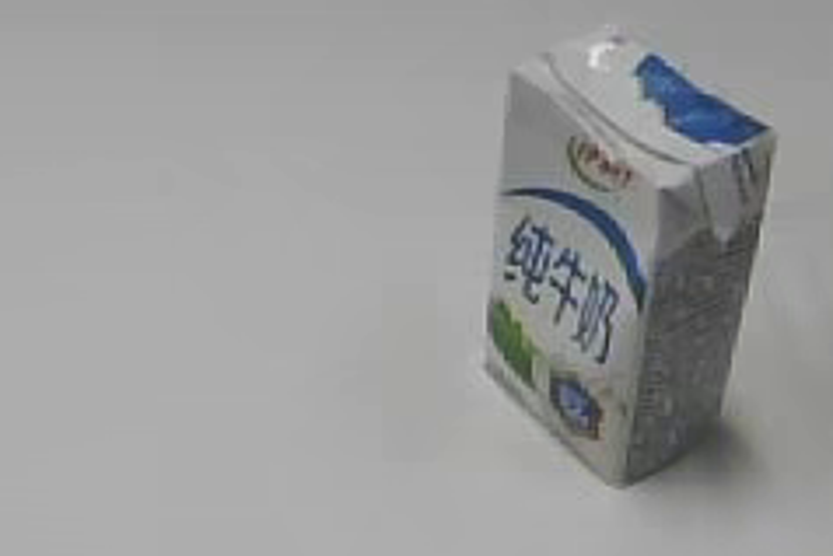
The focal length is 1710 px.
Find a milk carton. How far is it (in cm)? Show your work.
Location: (635, 176)
Opposite edges: (601, 475), (648, 51)
Size in pixels = √((648 - 601)² + (475 - 51)²) = 427 px
Physical size ≈ 11.8 cm
Depth = focal length × physical size / size in pixels = 1710 × 11.8 / 427 = 47.3 cm
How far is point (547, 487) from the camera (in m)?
0.492
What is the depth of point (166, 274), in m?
0.565
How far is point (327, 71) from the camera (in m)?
0.657
